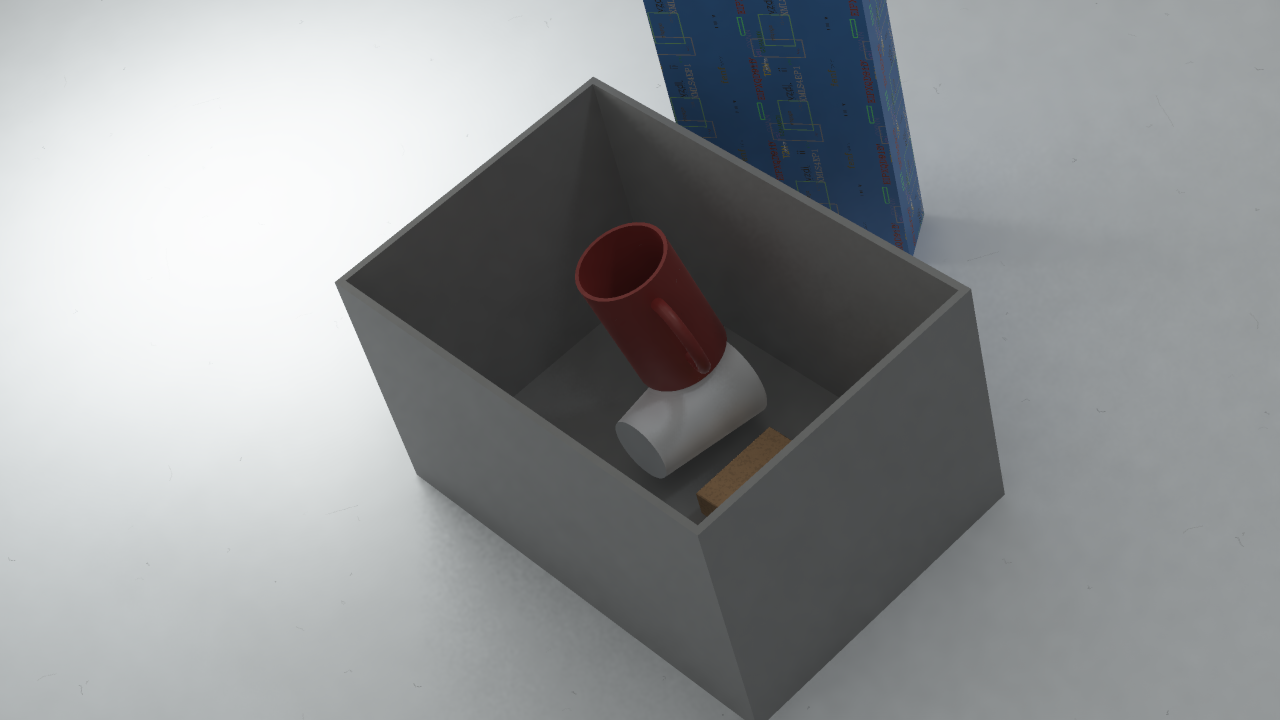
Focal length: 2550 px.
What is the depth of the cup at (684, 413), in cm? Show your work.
True span ~ 11.2 cm
Opposite edges: (627, 452), (751, 368)
Span in pixels = sqrt((751 - 627)**2 + (452 - 368)**2) = 150 px
Distance = focal length * true span / span in pixels = 2550 * 11.2 / 150 = 190.4 cm
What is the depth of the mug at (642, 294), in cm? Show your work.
True span ~ 13.0 cm
Opposite edges: (602, 234), (700, 380)
Span in pixels = sqrt((700 - 602)**2 + (380 - 234)**2) = 176 px
Distance = focal length * true span / span in pixels = 2550 * 13.0 / 176 = 188.4 cm
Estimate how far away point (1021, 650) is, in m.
1.762
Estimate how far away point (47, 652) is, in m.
1.946
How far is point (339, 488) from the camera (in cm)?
199.6
